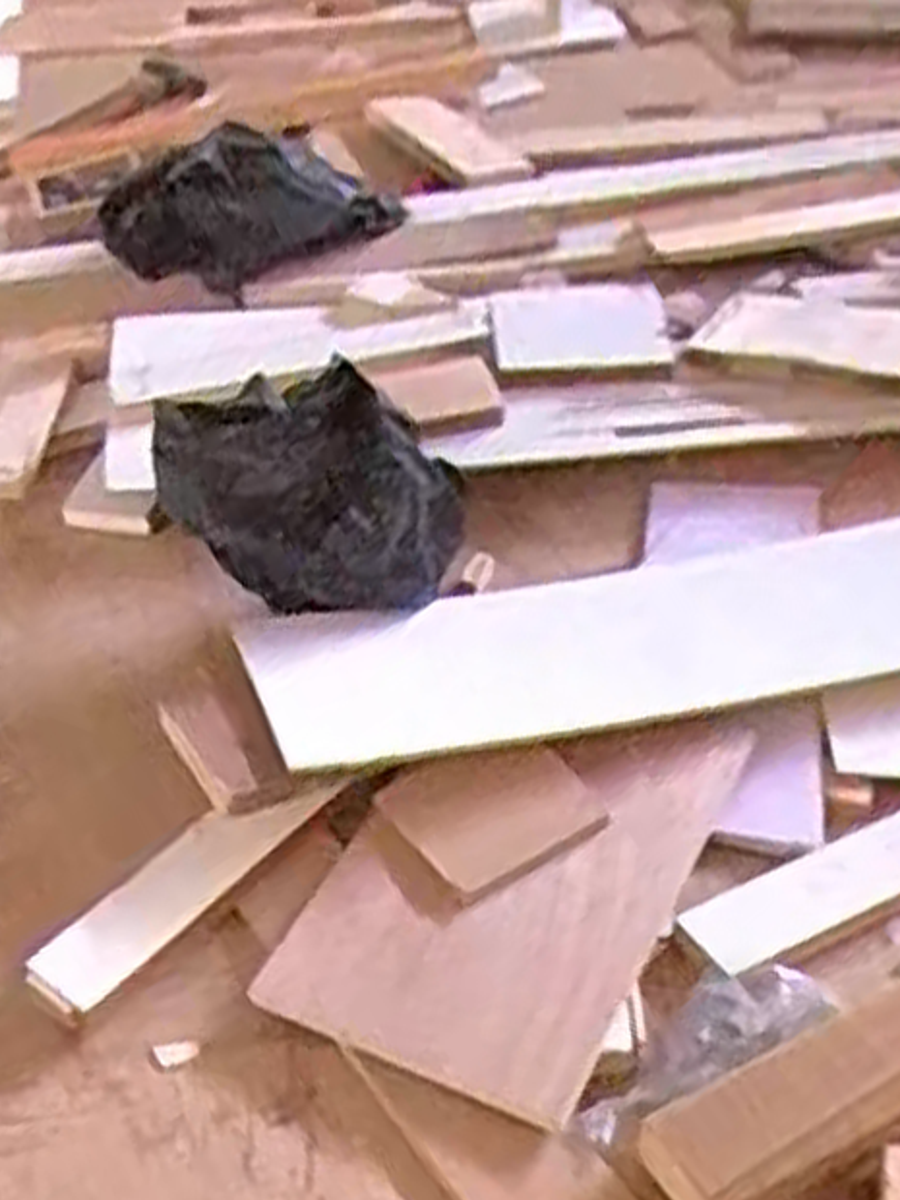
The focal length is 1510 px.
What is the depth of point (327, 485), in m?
0.887
